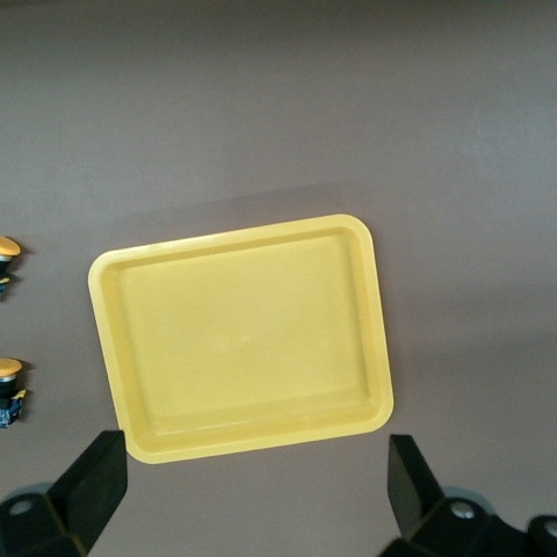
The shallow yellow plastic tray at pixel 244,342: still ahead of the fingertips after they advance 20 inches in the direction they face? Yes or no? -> No
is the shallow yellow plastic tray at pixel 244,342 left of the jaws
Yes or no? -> Yes
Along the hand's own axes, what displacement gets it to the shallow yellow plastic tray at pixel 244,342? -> Left 1.8 inches; down 2.5 inches; forward 15.4 inches
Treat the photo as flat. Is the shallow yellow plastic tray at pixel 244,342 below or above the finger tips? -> Above
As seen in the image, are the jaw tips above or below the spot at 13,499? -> Above
